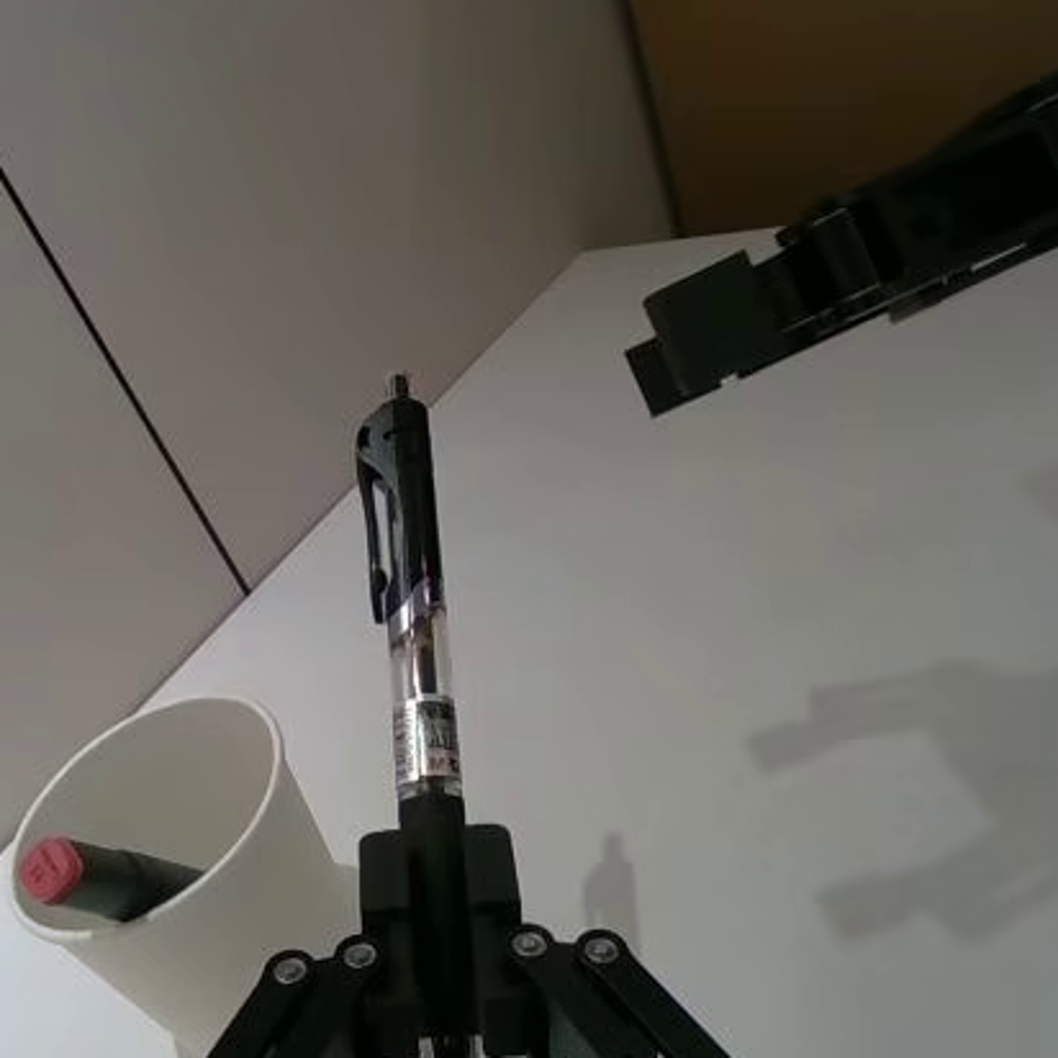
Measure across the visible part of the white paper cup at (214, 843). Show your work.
Actual size ≈ 7.0 cm
Endpoints: (78, 954), (294, 780)
Size in the image = sqrt((294 - 78)^2 + (954 - 780)^2) = 277 px
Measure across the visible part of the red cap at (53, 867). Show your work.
Actual size ≈ 1.3 cm
Endpoints: (29, 892), (73, 848)
Size in the image = sqrt((73 - 29)^2 + (892 - 848)^2) = 62 px
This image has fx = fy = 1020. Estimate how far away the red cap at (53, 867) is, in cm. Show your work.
Distance = focal length * actual size / size in the image = 1020 * 1.3 / 62 = 21.4 cm
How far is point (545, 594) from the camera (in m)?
0.482
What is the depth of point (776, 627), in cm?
42.0
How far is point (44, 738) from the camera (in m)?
0.493
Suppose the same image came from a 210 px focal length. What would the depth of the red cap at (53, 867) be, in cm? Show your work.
Distance = focal length * actual size / size in the image = 210 * 1.3 / 62 = 4.4 cm
